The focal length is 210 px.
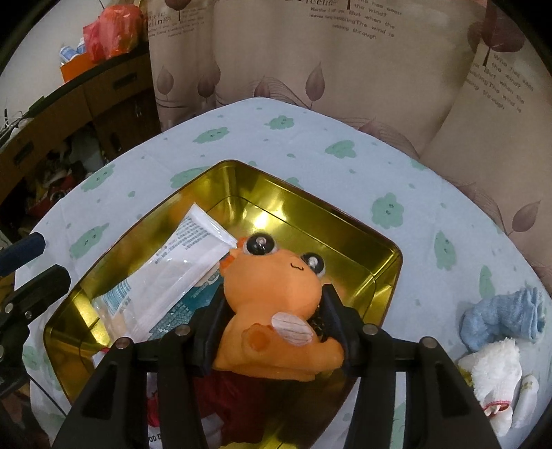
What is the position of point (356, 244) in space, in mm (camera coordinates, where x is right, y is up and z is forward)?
(65, -8, 160)

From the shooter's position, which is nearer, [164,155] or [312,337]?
[312,337]

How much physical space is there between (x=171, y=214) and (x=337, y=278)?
0.148m

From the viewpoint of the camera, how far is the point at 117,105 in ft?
1.556

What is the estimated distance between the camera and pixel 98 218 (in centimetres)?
19.3

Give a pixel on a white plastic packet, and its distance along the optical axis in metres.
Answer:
(179, 269), 0.128 metres

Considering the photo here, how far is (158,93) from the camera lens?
0.439 metres

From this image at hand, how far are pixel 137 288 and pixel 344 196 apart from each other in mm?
225

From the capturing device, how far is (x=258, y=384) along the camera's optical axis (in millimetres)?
117

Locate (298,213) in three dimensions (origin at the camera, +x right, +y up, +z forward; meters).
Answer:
(0.020, 0.019, 0.181)

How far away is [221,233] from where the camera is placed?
15.7 cm

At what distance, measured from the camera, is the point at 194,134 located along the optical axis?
307mm

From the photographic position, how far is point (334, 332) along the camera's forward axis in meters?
0.080

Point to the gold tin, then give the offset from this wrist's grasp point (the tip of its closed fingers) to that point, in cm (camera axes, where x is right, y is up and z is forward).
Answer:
(379, 276), offset (8.3, 0.3, 2.3)

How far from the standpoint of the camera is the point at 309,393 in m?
0.113

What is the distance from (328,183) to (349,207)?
43 mm

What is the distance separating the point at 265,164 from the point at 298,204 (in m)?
0.112

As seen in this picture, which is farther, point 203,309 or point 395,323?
point 395,323

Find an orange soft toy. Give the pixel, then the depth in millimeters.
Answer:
(276, 311), 82 millimeters

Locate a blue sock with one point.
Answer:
(503, 317)

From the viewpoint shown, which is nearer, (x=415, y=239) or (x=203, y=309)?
(x=203, y=309)
